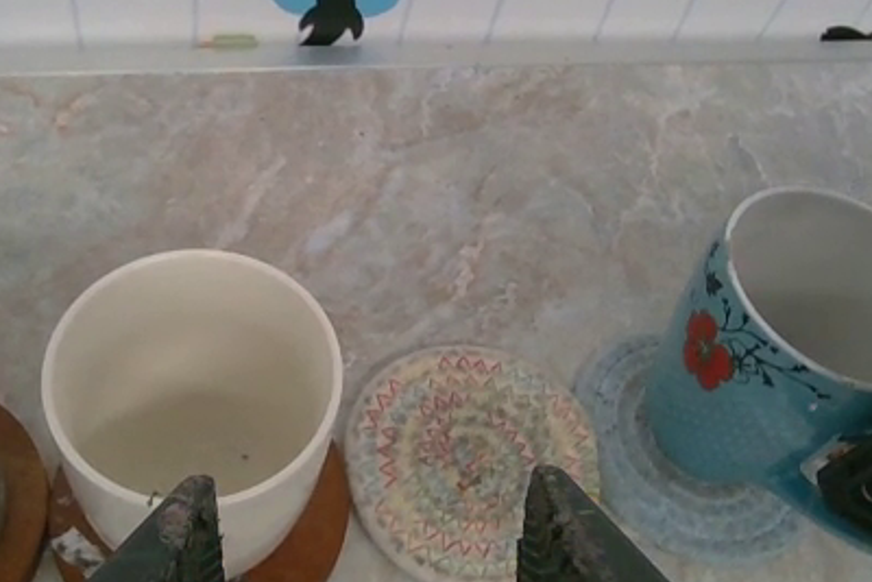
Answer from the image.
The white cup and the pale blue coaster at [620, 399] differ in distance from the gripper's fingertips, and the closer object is the white cup.
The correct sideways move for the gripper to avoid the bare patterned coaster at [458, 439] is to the left.
